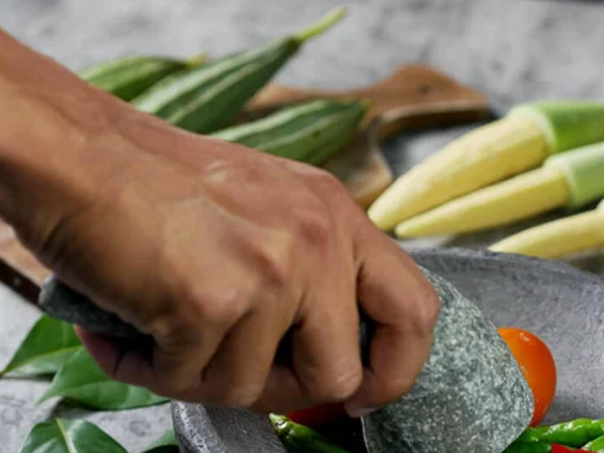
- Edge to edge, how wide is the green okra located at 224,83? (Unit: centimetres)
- 2.7 cm
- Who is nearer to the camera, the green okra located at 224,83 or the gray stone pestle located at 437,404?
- the gray stone pestle
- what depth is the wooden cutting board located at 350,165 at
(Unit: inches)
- 35.5 in
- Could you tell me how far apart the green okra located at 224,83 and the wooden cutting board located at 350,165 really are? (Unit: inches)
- 3.0 in
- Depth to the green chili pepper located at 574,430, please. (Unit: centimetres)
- 62.7 cm
